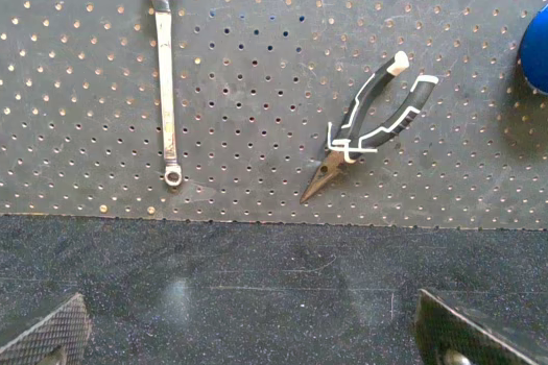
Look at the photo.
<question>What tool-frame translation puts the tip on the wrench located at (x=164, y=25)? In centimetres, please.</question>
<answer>Left: 8.3 cm; up: 7.0 cm; forward: 24.6 cm</answer>
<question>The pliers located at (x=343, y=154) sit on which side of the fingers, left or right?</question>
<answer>Right</answer>
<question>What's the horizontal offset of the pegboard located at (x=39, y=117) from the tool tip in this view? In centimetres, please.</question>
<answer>Left: 21.3 cm</answer>
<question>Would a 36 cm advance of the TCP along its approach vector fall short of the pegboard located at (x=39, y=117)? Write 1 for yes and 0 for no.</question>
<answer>0</answer>
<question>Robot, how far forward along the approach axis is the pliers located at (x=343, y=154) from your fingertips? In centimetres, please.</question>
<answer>23.1 cm</answer>
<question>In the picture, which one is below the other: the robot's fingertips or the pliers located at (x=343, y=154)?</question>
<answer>The robot's fingertips</answer>
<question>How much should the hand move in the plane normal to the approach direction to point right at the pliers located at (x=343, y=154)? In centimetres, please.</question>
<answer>Right: 8.0 cm; down: 3.9 cm</answer>
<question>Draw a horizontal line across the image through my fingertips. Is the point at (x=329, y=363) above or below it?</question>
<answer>Below</answer>
